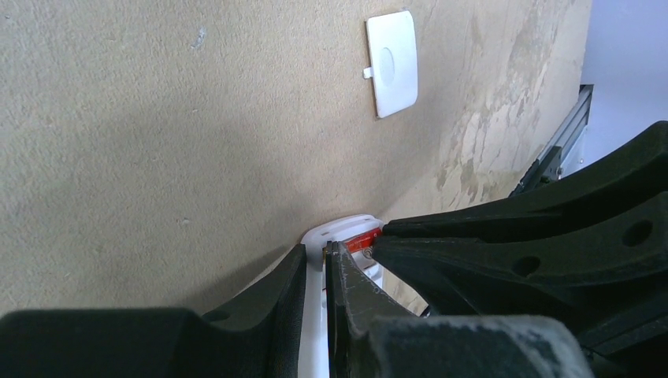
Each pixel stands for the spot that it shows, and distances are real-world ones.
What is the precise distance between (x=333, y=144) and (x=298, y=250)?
0.187 feet

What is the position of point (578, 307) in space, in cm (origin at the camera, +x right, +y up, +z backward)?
(7.5, -3.6, -10.5)

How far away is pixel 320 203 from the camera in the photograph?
164mm

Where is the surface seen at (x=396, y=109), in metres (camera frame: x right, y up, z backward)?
(0.031, 0.045, -0.184)

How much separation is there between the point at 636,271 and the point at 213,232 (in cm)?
12.8

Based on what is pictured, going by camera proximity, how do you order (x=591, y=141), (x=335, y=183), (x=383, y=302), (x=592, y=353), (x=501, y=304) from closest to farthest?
(x=383, y=302), (x=592, y=353), (x=501, y=304), (x=335, y=183), (x=591, y=141)

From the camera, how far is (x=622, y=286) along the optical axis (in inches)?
3.71

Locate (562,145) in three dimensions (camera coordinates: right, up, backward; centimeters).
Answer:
(33.8, 7.1, -50.7)

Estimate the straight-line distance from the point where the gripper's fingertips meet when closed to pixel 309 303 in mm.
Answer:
32

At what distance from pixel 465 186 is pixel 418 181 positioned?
82 millimetres

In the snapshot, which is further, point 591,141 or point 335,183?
point 591,141

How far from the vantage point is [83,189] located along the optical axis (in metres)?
0.094

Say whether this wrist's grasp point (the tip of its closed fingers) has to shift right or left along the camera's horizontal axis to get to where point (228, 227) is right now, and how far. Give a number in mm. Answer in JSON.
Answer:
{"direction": "left", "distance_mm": 35}

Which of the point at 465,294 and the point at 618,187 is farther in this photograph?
the point at 465,294

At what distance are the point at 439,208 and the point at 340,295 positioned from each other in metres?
0.189

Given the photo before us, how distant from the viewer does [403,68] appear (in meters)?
0.180

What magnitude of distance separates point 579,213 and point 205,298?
14.2cm

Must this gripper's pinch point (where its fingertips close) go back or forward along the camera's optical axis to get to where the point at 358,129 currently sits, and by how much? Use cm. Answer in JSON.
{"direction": "forward", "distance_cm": 2.5}

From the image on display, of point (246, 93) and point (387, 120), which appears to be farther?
point (387, 120)

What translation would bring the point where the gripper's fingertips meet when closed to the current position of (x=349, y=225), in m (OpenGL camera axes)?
(0.013, 0.008, -0.019)

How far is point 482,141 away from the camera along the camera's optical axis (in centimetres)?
29.5

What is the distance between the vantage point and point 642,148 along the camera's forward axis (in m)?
0.107

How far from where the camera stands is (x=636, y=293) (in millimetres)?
90

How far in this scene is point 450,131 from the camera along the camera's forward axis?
0.812ft

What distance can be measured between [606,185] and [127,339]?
0.135 metres

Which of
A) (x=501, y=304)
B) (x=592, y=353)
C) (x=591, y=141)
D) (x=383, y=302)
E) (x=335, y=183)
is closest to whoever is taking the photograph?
(x=383, y=302)

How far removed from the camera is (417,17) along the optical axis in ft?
0.622
